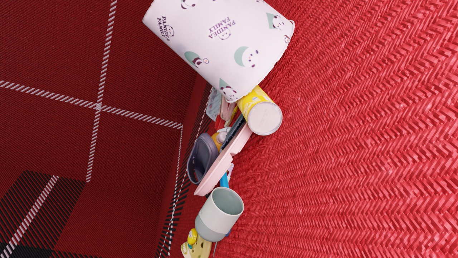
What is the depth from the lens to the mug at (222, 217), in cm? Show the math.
Opposite edges: (234, 190), (203, 239)
Actual size across the view ≈ 13.2 cm
Size in pixels = sqrt((234 - 203)^2 + (239 - 190)^2) = 58 px
Focal length ≈ 330 px
Distance from the camera = focal length * actual size / size in pixels = 330 * 13.2 / 58 = 75.1 cm
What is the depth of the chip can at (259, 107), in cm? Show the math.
Opposite edges: (246, 95), (275, 131)
Actual size across the view ≈ 10.3 cm
Size in pixels = sqrt((275 - 246)^2 + (131 - 95)^2) = 46 px
Distance from the camera = focal length * actual size / size in pixels = 330 * 10.3 / 46 = 73.9 cm
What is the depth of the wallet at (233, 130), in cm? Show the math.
Opposite edges: (243, 117), (220, 150)
Actual size across the view ≈ 10.0 cm
Size in pixels = sqrt((243 - 220)^2 + (150 - 117)^2) = 40 px
Distance from the camera = focal length * actual size / size in pixels = 330 * 10.0 / 40 = 82.5 cm
